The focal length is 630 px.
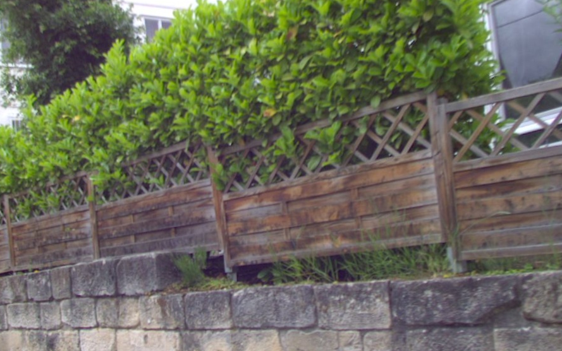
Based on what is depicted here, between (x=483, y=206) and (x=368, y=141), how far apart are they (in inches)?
34.6

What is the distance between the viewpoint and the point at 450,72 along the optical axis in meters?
3.77

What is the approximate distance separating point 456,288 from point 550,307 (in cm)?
42

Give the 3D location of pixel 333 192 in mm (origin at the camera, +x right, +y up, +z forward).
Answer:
(338, -114, 4240)

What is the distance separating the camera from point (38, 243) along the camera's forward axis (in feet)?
21.6

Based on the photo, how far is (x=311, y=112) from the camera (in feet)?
14.4

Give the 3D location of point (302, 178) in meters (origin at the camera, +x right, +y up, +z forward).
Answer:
(0.14, -0.02, 4.37)

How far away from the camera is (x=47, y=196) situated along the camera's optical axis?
6468 mm

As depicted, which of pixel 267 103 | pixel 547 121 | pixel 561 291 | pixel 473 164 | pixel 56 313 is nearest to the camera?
pixel 561 291

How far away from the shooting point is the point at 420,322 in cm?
326

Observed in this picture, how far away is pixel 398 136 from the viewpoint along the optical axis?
158 inches

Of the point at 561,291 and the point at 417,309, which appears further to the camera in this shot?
the point at 417,309

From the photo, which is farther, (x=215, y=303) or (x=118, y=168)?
(x=118, y=168)

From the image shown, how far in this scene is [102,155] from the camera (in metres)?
5.75

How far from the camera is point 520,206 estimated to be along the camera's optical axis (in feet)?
11.6

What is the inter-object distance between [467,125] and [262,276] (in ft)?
5.91

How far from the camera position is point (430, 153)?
383 cm

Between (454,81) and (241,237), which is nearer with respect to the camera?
(454,81)

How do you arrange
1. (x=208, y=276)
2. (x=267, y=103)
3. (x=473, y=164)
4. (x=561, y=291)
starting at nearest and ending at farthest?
(x=561, y=291), (x=473, y=164), (x=267, y=103), (x=208, y=276)

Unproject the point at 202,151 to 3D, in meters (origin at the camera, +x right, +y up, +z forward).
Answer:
(-0.63, 0.18, 5.01)

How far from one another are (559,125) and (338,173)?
1300 millimetres

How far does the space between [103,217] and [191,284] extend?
156cm

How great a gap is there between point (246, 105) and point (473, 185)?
1678 mm
